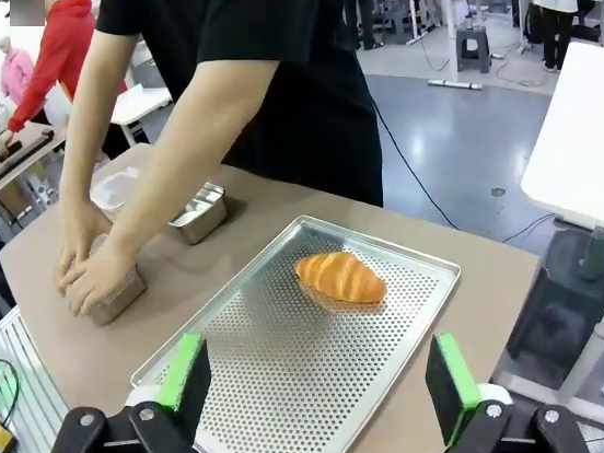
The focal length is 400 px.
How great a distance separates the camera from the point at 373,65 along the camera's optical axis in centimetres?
392.0

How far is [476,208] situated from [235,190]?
1.511 m

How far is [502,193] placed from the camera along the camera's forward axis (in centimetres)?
196.8

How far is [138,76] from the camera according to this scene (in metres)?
1.818

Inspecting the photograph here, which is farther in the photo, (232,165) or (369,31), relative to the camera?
(369,31)

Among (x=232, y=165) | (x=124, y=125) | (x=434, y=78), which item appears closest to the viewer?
(x=232, y=165)

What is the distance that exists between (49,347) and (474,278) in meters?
0.729

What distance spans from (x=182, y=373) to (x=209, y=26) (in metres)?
0.492

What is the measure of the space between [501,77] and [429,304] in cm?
347.0

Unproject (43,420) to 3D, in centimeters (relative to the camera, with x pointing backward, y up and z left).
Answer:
(-63.0, -40.3, 54.8)

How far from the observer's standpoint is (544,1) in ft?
8.589

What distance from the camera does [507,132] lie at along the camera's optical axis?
2.405 metres

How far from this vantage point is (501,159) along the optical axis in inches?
86.45

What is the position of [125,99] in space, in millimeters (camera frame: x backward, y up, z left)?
(-1773, 634, 887)

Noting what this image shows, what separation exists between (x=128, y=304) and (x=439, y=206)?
172.6 centimetres

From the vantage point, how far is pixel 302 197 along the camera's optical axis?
0.770 metres

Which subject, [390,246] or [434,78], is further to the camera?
[434,78]

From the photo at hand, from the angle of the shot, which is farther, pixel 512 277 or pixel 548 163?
pixel 548 163

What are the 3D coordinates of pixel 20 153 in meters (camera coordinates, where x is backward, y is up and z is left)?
(-1.687, 0.382, 1.490)

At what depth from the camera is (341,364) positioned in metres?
0.473

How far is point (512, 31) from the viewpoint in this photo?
4262 millimetres

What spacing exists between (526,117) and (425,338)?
8.883ft

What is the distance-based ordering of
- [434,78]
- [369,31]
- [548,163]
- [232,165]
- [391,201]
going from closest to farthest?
1. [548,163]
2. [232,165]
3. [391,201]
4. [434,78]
5. [369,31]
